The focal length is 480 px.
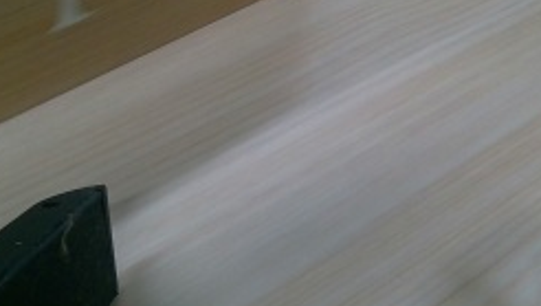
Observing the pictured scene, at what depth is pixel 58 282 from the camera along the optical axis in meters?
0.070

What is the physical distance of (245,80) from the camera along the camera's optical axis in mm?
130

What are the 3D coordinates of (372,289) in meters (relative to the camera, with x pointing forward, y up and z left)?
(0.101, -0.030, -0.022)

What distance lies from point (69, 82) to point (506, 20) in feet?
0.418

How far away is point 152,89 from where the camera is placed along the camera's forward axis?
12.7cm

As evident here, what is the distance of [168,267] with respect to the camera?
10.3cm

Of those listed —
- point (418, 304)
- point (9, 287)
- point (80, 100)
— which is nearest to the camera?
point (9, 287)

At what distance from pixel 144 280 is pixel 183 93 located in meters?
0.050

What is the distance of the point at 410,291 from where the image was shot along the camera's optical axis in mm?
101

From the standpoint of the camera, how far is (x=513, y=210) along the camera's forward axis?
4.42 inches

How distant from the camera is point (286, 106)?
0.412ft

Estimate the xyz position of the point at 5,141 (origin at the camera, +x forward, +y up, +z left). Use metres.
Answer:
(0.117, 0.002, 0.063)

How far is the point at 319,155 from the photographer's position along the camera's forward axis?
118 mm

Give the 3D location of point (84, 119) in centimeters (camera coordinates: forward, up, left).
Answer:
(12.1, 0.8, 4.6)

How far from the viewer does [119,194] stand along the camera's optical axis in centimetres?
11.1

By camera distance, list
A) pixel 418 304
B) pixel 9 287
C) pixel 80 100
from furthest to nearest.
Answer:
pixel 80 100, pixel 418 304, pixel 9 287

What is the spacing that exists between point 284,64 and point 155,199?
0.051 metres

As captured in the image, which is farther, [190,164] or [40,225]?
[190,164]

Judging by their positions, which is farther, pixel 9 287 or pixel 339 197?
pixel 339 197

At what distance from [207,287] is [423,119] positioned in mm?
70

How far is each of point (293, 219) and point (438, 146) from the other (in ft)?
0.141

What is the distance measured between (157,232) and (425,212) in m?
0.062
